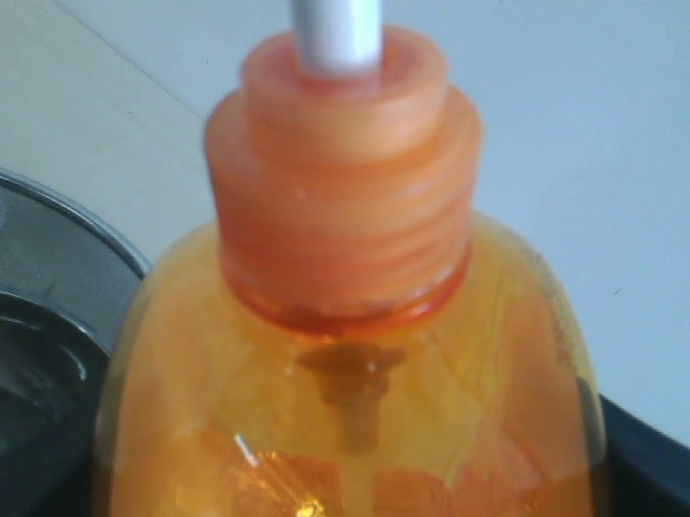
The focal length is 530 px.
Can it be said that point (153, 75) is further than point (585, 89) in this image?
Yes

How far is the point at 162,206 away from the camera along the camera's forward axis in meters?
0.359

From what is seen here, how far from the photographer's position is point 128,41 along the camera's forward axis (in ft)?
1.534

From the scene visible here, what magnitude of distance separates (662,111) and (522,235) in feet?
0.380

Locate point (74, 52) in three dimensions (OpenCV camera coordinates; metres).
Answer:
(-0.215, -0.148, 0.430)

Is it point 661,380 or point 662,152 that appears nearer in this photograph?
point 662,152

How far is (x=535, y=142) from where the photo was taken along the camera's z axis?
1.145 ft

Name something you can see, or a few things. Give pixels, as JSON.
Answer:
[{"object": "bottle", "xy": [345, 355]}]

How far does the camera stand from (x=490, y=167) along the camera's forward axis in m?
0.370

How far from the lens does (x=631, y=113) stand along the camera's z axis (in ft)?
1.040

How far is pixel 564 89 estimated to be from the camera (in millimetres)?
327

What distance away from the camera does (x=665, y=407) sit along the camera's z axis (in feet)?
1.287

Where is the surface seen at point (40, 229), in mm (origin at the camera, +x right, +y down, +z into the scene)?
(-128, -3, 226)

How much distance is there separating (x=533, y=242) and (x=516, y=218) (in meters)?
0.022

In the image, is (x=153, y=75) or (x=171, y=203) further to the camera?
(x=153, y=75)

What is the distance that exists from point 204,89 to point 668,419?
1.464ft

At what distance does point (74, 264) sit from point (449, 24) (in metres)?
0.259

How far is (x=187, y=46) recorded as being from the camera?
442mm
